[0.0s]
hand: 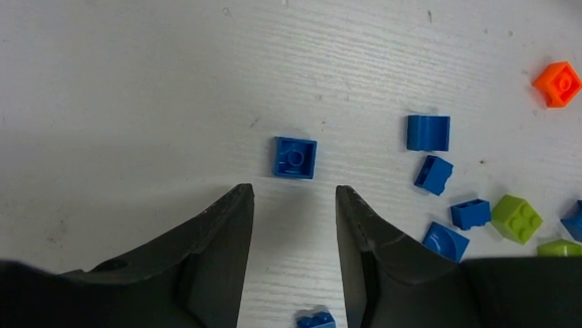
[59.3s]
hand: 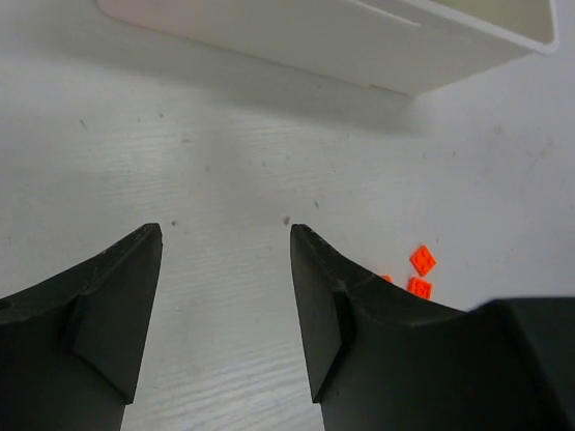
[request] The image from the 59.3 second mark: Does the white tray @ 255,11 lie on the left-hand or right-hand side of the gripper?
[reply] right
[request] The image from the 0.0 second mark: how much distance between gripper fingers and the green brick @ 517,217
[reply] 4in
